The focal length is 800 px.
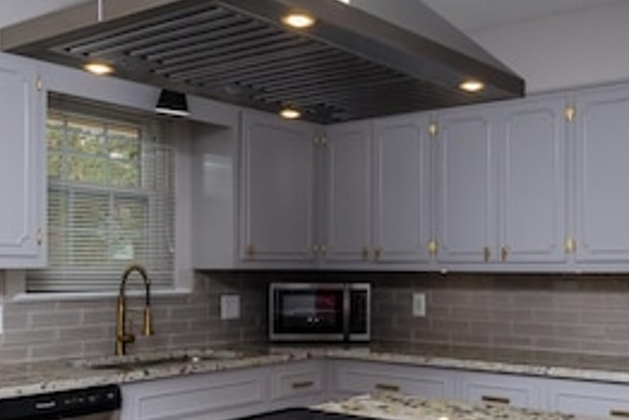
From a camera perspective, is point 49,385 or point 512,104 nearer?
point 49,385

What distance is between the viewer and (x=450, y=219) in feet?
12.8

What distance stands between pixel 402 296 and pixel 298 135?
3.50 feet

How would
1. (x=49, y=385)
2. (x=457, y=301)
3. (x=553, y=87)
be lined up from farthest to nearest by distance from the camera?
(x=457, y=301), (x=553, y=87), (x=49, y=385)

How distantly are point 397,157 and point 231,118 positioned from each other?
869 millimetres

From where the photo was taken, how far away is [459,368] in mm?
3459

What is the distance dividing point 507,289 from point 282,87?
8.31 feet

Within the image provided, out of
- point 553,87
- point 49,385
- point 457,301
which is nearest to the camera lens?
point 49,385

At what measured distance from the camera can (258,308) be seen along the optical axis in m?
4.55

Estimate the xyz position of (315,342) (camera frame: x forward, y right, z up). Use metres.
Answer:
(4.20, 0.01, -0.71)

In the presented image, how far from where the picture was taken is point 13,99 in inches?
126

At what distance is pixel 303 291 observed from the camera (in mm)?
4191

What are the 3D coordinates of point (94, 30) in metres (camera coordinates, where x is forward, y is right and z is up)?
(1.45, -0.38, 0.31)

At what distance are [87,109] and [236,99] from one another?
6.79 feet

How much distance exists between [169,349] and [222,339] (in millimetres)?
364

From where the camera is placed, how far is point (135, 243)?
4.03 m

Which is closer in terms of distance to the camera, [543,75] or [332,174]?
[543,75]

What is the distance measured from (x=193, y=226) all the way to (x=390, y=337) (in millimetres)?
1253

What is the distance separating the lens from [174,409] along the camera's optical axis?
10.9 ft

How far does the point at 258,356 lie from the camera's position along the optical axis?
3.75 m

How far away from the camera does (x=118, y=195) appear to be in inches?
156

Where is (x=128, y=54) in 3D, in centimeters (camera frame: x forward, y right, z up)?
(161, -36, 30)

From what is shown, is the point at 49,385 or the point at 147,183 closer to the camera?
the point at 49,385
